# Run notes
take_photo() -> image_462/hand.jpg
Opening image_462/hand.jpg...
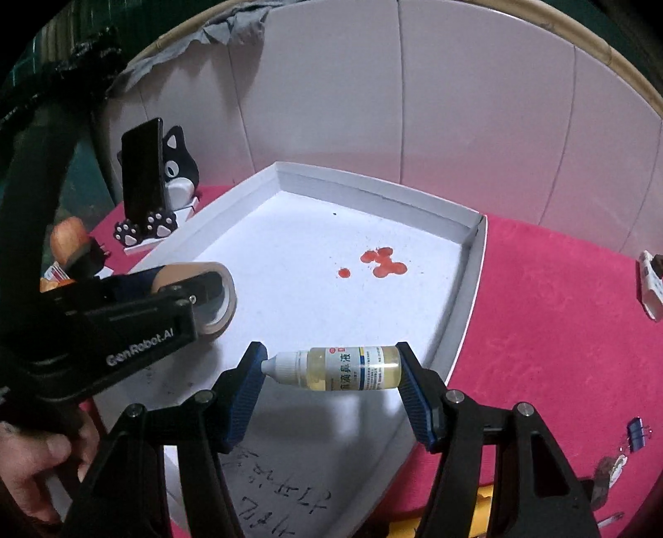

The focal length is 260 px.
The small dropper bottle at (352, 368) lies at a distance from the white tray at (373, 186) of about 20.2 centimeters.
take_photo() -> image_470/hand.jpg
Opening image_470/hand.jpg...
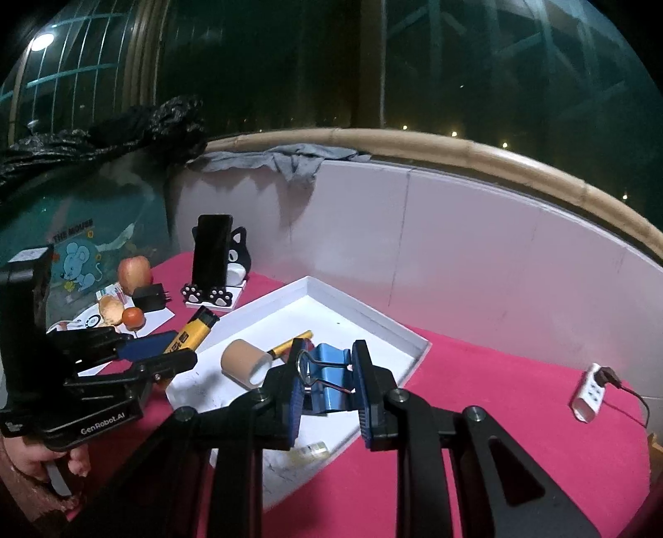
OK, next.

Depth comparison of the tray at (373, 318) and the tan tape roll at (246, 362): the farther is the tray.
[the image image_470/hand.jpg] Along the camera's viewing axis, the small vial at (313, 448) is 21.9 centimeters out.
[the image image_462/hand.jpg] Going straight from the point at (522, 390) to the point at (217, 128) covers 43.0 centimeters.
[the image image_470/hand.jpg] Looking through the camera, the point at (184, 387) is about 28.4 centimeters away.
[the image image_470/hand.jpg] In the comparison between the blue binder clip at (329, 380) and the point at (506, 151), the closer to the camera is the blue binder clip at (329, 380).
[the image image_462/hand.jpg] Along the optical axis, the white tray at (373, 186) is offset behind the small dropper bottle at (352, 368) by 15.1 centimeters.
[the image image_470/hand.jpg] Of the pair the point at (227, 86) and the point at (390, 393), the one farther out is the point at (227, 86).
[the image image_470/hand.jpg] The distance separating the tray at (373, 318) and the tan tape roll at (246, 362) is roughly 20.3 centimeters.
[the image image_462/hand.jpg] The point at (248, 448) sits 12.5 centimeters from the camera.
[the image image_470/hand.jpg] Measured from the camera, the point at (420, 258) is 36.4 centimeters away.
